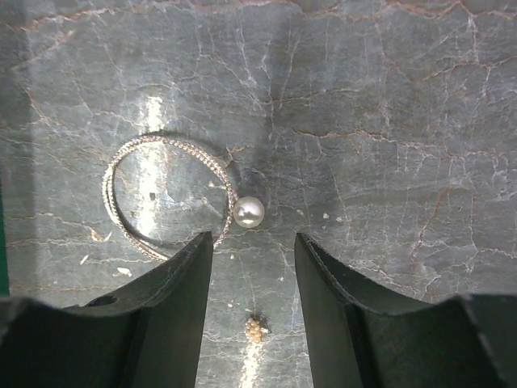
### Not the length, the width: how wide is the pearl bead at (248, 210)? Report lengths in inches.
0.6 inches

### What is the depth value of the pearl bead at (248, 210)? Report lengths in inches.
6.4 inches

